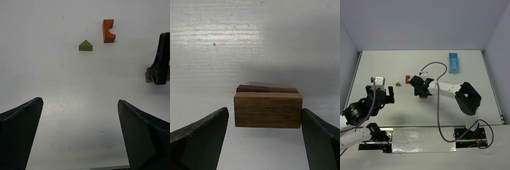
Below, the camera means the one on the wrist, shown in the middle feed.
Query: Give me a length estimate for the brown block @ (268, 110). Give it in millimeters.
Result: About 58 mm
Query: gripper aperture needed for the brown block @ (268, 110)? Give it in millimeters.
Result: About 31 mm
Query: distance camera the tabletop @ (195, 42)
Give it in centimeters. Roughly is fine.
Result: About 17 cm
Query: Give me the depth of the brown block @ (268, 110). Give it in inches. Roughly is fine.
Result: About 6 in
